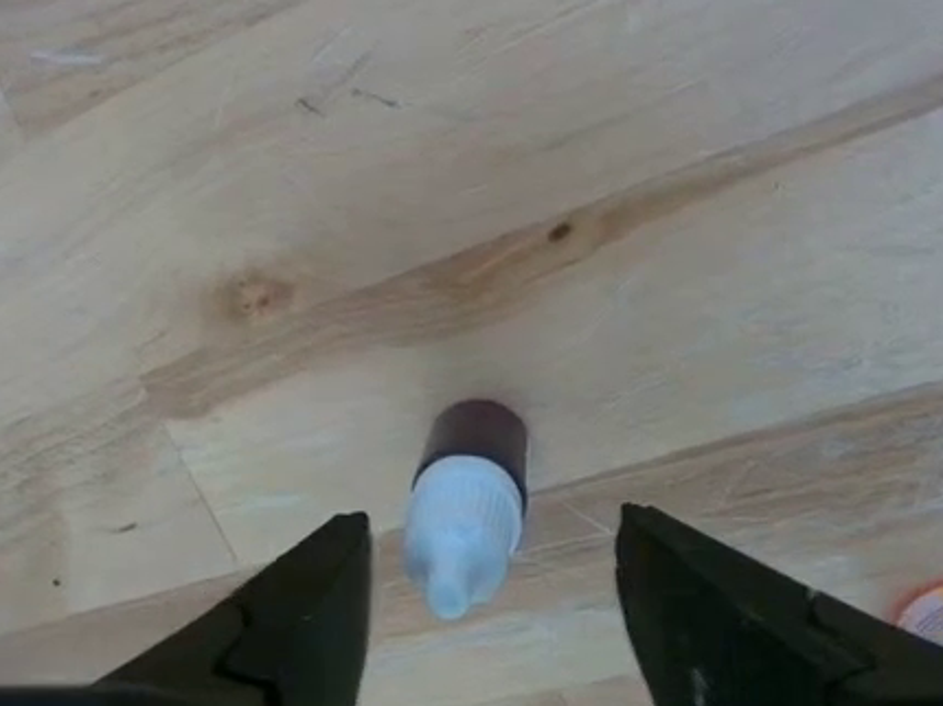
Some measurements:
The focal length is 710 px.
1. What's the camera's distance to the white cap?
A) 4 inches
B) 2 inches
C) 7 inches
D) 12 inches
A
